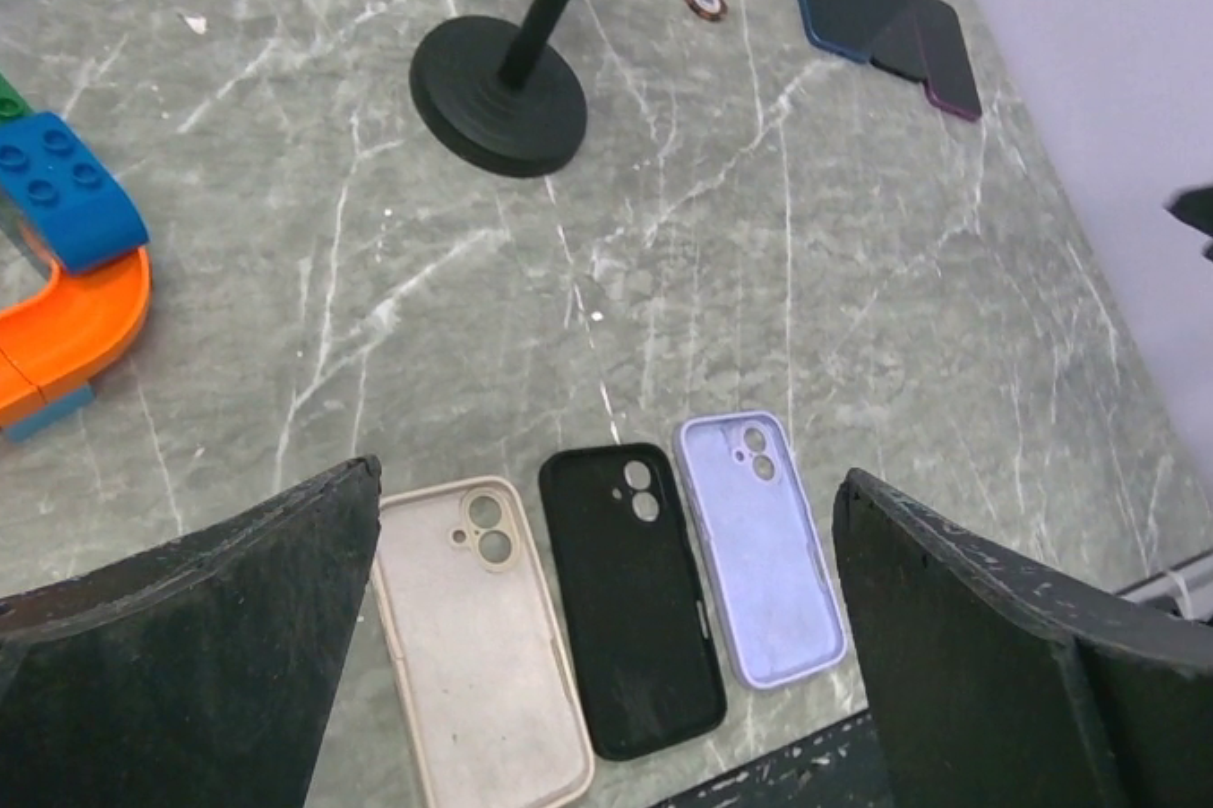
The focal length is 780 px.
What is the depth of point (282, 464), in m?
0.342
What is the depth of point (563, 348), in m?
0.434
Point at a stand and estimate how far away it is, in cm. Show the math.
Pixel: (498, 117)
Edges: (414, 54), (568, 67)
Size in the image = sqrt((568 - 414)^2 + (67 - 54)^2) = 155 px
Real size ≈ 9.7 cm
Distance from the camera = focal length * real size / size in the image = 780 * 9.7 / 155 = 48.8 cm
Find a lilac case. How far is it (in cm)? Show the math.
Pixel: (760, 547)
Edges: (726, 415), (798, 679)
Size in the image = sqrt((798 - 726)^2 + (679 - 415)^2) = 274 px
Real size ≈ 15.5 cm
Distance from the camera = focal length * real size / size in the image = 780 * 15.5 / 274 = 44.1 cm
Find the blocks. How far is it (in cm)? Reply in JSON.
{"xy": [51, 189], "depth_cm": 28.4}
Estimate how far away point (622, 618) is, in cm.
38.8
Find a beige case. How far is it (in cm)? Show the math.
Pixel: (477, 647)
Edges: (395, 672), (564, 632)
Size in the image = sqrt((564 - 395)^2 + (672 - 632)^2) = 174 px
Real size ≈ 7.9 cm
Distance from the camera = focal length * real size / size in the image = 780 * 7.9 / 174 = 35.4 cm
